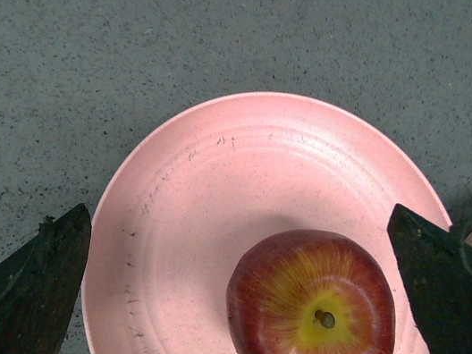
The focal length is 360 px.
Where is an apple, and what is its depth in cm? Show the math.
Pixel: (308, 294)
Edge pixels: (226, 295), (391, 295)
Size in the image = 391 − 226 = 165 px
Actual size ≈ 7.5 cm
Distance = focal length × actual size ÷ size in the image = 360 × 7.5 ÷ 165 = 16.4 cm
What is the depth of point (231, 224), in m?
0.232
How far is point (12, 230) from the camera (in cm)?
22.5
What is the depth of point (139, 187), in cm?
22.4
